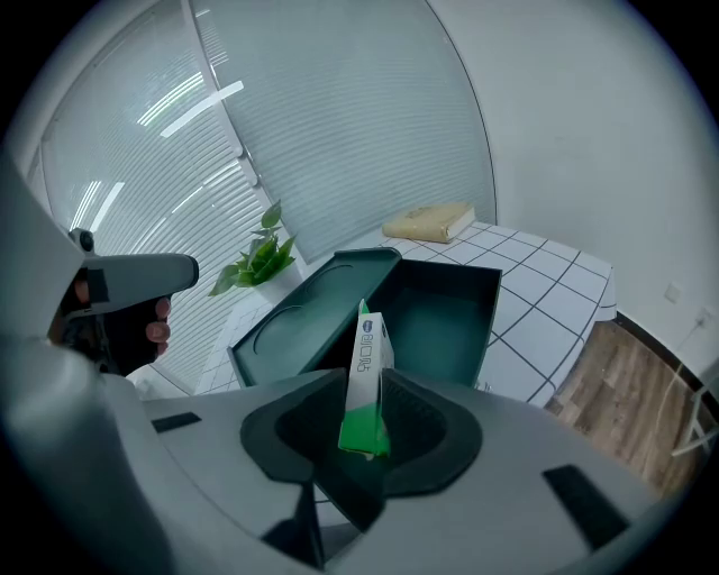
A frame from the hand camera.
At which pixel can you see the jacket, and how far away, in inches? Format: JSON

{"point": null, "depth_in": null}

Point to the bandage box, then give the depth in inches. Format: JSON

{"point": [367, 344], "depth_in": 5.3}

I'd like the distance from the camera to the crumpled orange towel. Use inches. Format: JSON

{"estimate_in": null}

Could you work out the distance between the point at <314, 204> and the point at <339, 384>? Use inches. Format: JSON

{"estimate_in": 23.0}

